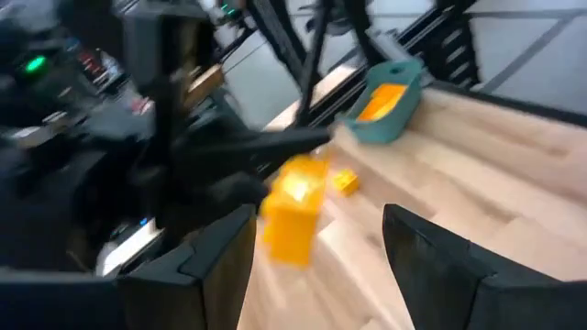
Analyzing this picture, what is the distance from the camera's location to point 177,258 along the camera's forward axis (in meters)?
0.065

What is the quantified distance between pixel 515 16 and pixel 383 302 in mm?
2463

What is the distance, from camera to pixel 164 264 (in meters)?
0.063

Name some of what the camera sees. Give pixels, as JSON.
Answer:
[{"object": "block", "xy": [295, 206]}]

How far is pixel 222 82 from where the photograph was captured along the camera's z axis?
1.600 metres

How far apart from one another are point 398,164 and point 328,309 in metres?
0.230

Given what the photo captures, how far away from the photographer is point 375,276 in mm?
350

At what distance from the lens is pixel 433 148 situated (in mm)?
433

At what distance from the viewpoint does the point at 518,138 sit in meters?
0.373

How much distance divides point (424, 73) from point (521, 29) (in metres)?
1.900

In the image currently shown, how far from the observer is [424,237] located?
7.8 centimetres

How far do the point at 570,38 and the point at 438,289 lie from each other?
2250 mm

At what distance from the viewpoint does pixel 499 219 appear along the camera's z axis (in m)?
0.320

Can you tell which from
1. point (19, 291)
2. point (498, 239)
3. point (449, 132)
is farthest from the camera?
point (449, 132)

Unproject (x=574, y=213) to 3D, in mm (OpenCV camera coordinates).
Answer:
(275, 45, 289)

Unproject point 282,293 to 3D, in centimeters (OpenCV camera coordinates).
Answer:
(-1.7, 17.0, 40.0)

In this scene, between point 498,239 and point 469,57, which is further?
point 469,57

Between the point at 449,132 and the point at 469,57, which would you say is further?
the point at 469,57
